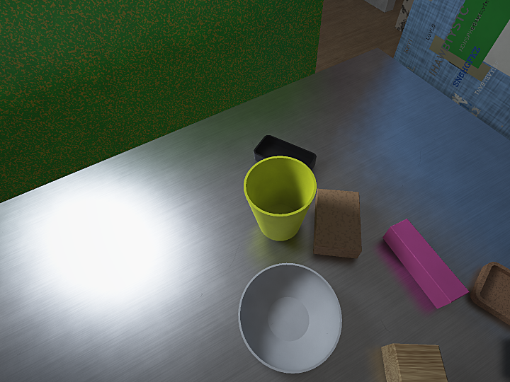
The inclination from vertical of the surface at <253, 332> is 52 deg.
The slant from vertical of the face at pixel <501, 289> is 90 deg.
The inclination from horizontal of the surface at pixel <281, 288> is 27 deg.
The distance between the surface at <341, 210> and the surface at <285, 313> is 6.4 inches.
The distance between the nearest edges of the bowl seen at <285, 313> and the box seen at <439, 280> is 4.5 inches.
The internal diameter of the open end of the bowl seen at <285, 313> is 4.6 inches.
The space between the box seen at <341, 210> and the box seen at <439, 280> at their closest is 1.5 inches.
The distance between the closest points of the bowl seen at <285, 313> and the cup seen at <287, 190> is 1.7 inches.
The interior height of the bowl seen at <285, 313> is 1.4 inches.
